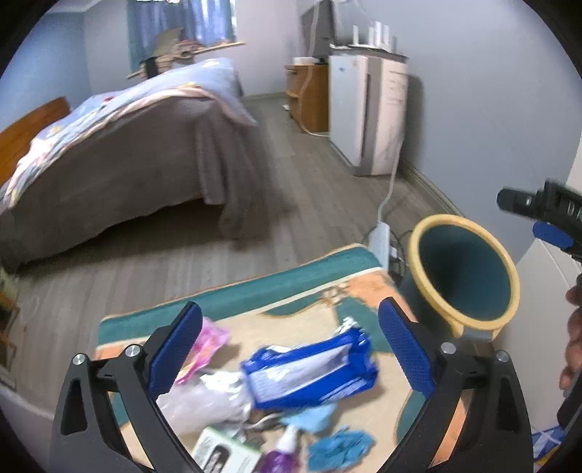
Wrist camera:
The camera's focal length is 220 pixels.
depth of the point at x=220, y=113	56.4 cm
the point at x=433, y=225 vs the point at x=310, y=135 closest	the point at x=433, y=225
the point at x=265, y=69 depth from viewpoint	232.7 cm
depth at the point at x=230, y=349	27.3 cm
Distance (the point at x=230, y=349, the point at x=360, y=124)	93.0 cm
